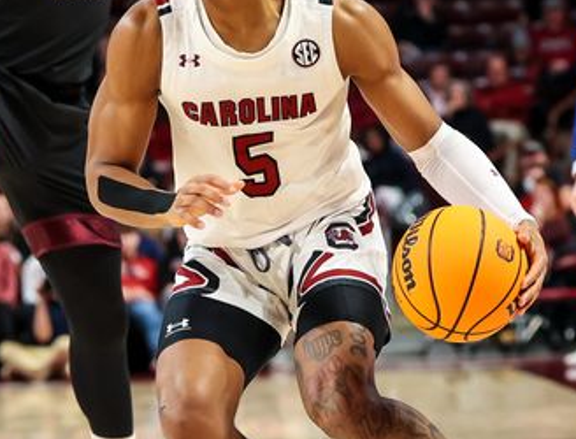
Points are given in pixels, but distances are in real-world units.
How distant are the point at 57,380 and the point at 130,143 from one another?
10123mm

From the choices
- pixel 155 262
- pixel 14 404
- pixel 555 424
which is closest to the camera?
pixel 555 424

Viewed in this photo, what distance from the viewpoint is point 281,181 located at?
473 cm

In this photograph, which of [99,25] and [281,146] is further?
[99,25]

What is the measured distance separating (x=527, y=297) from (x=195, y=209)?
873mm

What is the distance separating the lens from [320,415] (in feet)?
14.4

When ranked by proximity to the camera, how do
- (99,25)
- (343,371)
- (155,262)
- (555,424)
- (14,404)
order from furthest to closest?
(155,262)
(14,404)
(555,424)
(99,25)
(343,371)

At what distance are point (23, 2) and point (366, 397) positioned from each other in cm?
189

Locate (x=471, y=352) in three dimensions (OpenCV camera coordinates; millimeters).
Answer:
(1466, 1058, 15533)

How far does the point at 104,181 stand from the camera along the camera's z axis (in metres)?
4.58

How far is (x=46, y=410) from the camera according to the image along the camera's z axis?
12.0m

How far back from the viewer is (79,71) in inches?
227

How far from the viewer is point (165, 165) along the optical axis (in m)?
16.0

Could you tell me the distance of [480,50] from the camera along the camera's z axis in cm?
1808

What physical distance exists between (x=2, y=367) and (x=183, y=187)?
421 inches

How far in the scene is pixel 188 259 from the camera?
15.8 feet

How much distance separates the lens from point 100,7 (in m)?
5.87

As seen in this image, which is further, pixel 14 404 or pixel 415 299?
pixel 14 404

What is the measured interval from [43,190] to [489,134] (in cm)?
1030

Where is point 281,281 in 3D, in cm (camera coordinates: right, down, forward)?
(-1, 15, 474)

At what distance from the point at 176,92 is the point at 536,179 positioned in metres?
10.2

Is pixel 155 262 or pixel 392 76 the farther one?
pixel 155 262

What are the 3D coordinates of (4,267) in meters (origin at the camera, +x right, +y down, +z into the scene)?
(-2.12, 0.36, 14.55)
